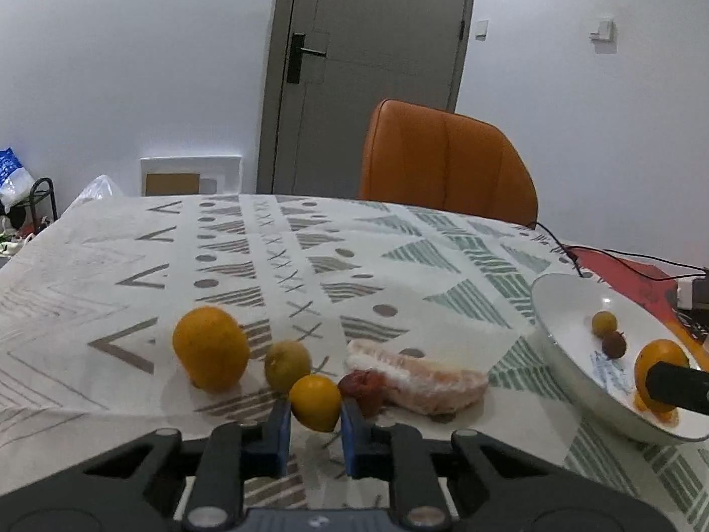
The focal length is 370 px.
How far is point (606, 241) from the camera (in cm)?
79.3
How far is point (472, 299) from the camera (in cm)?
29.5
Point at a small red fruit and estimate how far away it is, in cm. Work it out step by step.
Location: (364, 389)
Endpoints: (348, 373), (383, 404)
Apparent size = √((383 - 348)² + (404 - 373)²) = 47 px
Actual size ≈ 2.4 cm
Distance from the camera = focal length · actual size / apparent size = 370 · 2.4 / 47 = 18.9 cm
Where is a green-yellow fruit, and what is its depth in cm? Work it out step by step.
Location: (287, 364)
Endpoints: (263, 368), (312, 368)
Apparent size = 312 - 263 = 49 px
Actual size ≈ 2.4 cm
Distance from the camera = focal length · actual size / apparent size = 370 · 2.4 / 49 = 18.1 cm
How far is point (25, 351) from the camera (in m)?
0.178
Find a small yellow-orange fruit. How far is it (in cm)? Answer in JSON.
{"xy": [315, 403], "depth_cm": 13.9}
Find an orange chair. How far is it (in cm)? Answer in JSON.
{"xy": [447, 165], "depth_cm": 73.6}
